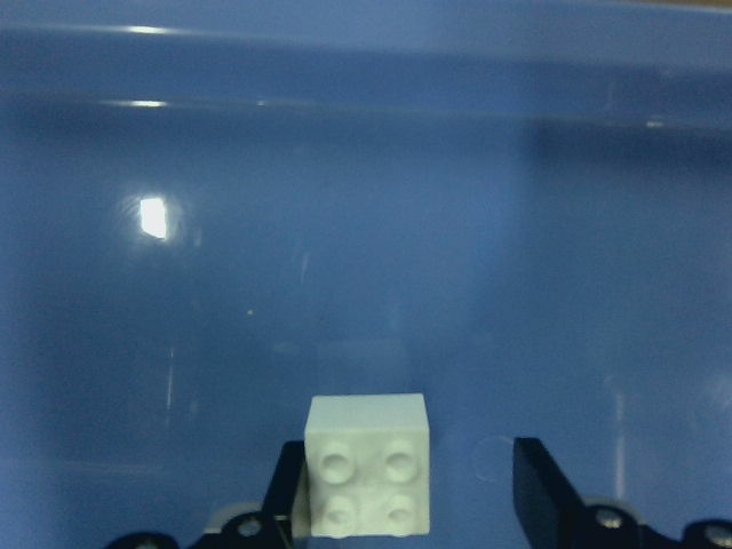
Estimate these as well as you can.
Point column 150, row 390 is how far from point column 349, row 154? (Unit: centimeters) Roughly 9.3 centimeters.
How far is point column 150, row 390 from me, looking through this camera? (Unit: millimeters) Roughly 161 millimeters.
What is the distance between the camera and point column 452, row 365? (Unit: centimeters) Roughly 16.4 centimeters.
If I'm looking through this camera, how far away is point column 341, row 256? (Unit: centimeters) Roughly 15.5 centimeters.
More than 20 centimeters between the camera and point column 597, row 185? No.
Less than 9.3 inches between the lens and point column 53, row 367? Yes.
